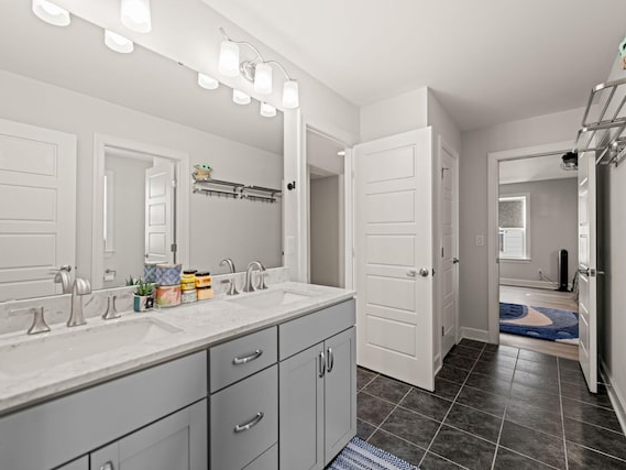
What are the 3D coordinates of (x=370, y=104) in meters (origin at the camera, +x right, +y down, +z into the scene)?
(0.53, -1.21, 2.85)

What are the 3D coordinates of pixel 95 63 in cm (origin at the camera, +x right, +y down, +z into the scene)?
(-89, -70, 124)

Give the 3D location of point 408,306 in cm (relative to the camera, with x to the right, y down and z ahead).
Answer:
(78, 58, 250)

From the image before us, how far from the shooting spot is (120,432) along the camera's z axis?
810 millimetres

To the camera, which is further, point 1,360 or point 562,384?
point 562,384

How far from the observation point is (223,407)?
3.51 feet

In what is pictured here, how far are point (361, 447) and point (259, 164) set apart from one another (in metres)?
1.79

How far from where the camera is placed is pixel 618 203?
2.03m

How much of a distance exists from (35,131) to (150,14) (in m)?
0.71

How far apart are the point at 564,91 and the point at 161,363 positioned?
11.4 ft

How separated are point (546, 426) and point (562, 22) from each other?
242 cm

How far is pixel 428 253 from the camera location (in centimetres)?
236

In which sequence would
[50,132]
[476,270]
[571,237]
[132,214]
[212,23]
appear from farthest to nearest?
[571,237] → [476,270] → [212,23] → [132,214] → [50,132]

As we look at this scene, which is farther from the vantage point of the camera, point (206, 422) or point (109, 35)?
point (109, 35)

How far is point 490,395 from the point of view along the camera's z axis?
2285 millimetres

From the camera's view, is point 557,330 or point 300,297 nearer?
point 300,297

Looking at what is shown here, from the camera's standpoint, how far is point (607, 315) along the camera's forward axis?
7.89 feet

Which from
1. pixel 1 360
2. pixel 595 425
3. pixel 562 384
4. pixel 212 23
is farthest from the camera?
pixel 562 384

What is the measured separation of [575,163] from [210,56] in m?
3.82

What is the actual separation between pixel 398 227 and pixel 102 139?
80.9 inches

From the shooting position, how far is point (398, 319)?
257 cm

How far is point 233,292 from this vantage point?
1.75m

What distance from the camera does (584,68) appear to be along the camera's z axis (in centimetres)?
227
